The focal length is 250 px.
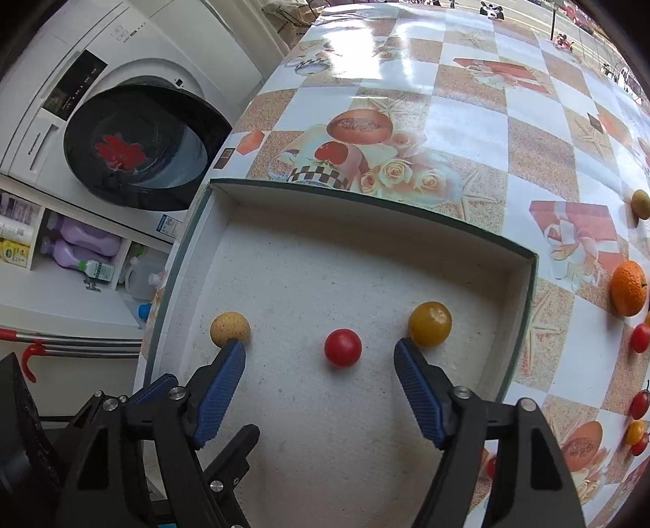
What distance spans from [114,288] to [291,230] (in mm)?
902

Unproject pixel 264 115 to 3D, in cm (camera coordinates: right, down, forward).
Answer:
(-6.0, -15.2, 21.7)

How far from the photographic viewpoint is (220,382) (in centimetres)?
8.0

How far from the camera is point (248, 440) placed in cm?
11.5

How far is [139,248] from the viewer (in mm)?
738

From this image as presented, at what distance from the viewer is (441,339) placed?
10.9 cm

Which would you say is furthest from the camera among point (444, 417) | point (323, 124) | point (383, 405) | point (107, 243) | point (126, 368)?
point (107, 243)

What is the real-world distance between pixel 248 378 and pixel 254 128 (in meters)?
0.22

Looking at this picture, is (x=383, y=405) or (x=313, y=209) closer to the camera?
(x=383, y=405)

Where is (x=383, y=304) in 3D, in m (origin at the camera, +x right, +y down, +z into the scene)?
(0.033, 0.022, 0.136)

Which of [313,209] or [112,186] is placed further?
[112,186]

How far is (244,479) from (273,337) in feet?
0.39

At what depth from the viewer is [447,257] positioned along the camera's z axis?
12.8 cm

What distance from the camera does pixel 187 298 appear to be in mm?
175

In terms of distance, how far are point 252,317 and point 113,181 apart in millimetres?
723

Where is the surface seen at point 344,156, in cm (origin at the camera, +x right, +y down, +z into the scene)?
(1.5, -7.9, 17.2)

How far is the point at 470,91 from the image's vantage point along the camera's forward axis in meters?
0.15

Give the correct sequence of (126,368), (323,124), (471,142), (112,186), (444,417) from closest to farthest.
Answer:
(444,417)
(471,142)
(323,124)
(126,368)
(112,186)

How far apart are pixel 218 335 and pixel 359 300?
8.7 cm

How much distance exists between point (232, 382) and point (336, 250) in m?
0.10

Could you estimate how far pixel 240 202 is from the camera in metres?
0.18

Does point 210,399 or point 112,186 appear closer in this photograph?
point 210,399

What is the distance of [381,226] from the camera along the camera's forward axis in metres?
0.14
